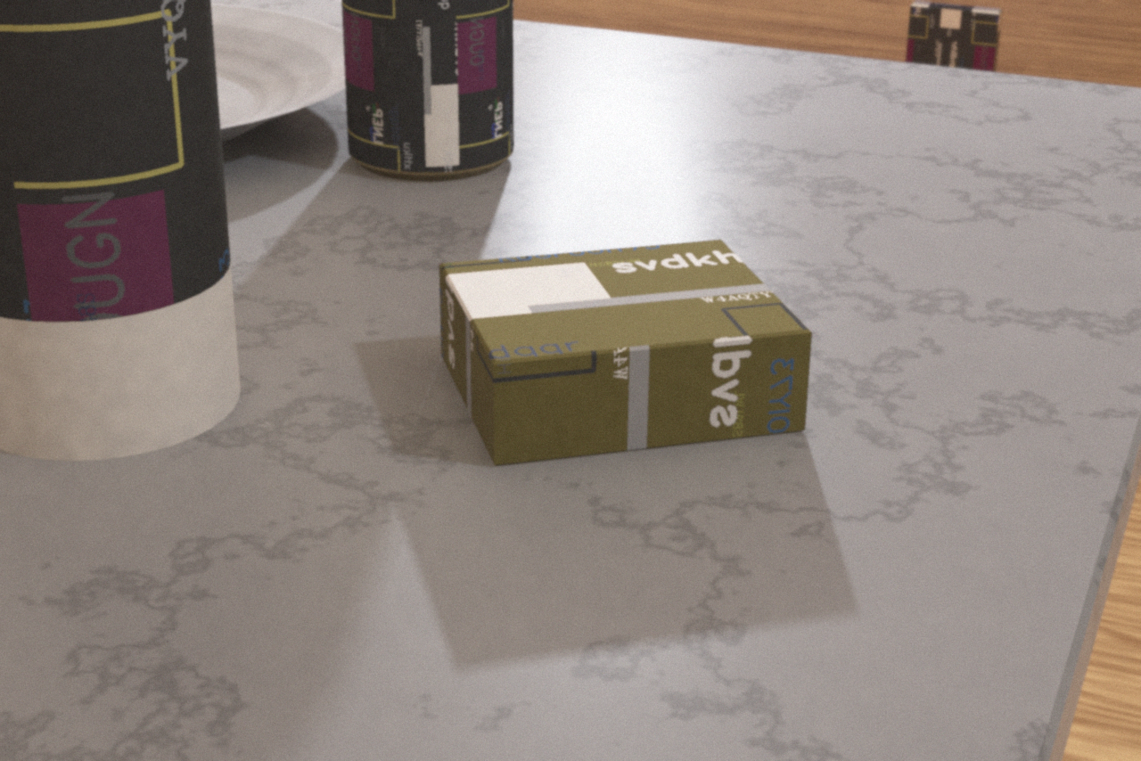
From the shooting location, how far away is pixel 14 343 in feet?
1.51

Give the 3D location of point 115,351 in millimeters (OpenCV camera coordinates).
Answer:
(-118, -8, 463)

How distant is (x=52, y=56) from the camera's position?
1.405ft

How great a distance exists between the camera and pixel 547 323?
48.2 cm

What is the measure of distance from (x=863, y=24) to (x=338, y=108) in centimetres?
370.0

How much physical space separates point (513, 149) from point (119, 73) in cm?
28.5

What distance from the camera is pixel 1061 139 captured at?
74.5cm

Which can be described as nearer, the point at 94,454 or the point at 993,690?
the point at 993,690

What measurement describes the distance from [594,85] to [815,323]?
28.5cm

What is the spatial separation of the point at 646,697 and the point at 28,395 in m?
0.19

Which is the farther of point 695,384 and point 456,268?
point 456,268

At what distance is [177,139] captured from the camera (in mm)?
454

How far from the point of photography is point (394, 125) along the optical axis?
2.218 ft

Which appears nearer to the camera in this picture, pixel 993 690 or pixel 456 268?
pixel 993 690

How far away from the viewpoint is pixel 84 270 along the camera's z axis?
45.2 centimetres

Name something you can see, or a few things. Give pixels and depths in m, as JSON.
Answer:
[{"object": "box", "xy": [620, 350], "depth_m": 0.468}]

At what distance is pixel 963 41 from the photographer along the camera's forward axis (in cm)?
355.9

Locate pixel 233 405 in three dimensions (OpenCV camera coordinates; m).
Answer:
(-0.095, 0.007, 0.503)
